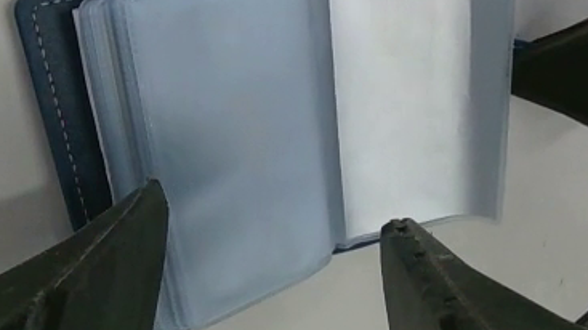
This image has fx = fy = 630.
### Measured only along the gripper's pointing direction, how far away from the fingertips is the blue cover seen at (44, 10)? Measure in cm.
3.8 centimetres along the approach axis.

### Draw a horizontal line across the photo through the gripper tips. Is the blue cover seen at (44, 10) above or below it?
The blue cover seen at (44, 10) appears above the gripper tips in the photo.

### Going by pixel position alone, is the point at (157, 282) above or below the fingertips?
In the 2D image, the point at (157, 282) is below the fingertips.

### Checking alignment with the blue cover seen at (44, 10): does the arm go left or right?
The blue cover seen at (44, 10)? left.

